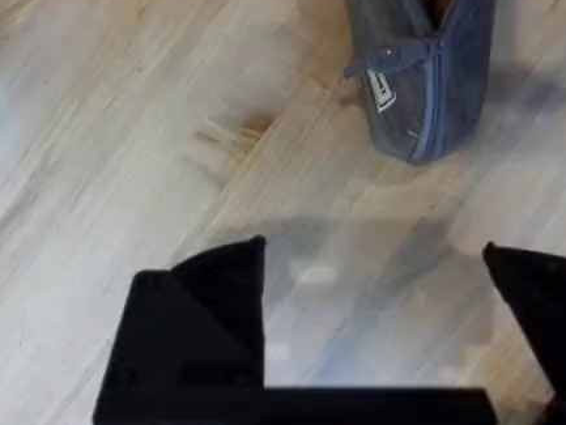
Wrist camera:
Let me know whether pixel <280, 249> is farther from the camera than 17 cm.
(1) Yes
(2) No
(1)
